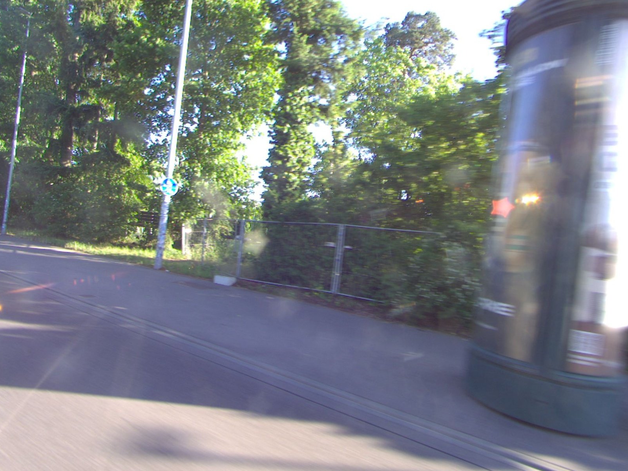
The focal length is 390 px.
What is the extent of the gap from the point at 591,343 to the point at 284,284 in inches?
322

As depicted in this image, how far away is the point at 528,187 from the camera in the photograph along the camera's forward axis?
427 centimetres

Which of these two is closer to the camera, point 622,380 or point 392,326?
point 622,380

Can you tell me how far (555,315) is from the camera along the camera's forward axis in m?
3.92

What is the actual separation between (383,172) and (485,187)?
14.2ft

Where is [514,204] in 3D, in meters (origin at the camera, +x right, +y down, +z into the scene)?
(2.21, -0.33, 4.39)

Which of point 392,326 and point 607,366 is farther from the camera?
point 392,326

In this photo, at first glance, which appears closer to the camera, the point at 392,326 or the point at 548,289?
the point at 548,289

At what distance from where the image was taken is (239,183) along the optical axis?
21553 mm

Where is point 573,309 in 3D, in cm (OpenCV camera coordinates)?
(260, 72, 397)

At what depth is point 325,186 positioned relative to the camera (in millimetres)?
12762

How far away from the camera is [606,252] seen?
12.9 ft

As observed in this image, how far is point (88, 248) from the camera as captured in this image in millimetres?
17755

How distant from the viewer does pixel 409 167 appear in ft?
28.2

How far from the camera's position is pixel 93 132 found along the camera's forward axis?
18056 millimetres

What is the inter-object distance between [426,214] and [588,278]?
6845 mm

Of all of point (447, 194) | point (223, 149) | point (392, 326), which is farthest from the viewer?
point (223, 149)

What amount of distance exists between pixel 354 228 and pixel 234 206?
10.9 meters

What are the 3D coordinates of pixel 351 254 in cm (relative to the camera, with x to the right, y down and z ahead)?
(99, 51, 1050)

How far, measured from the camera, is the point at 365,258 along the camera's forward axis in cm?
1032

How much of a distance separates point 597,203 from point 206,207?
56.2ft

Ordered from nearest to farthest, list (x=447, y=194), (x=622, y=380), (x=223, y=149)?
(x=622, y=380) → (x=447, y=194) → (x=223, y=149)

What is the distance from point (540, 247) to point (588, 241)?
0.41 meters
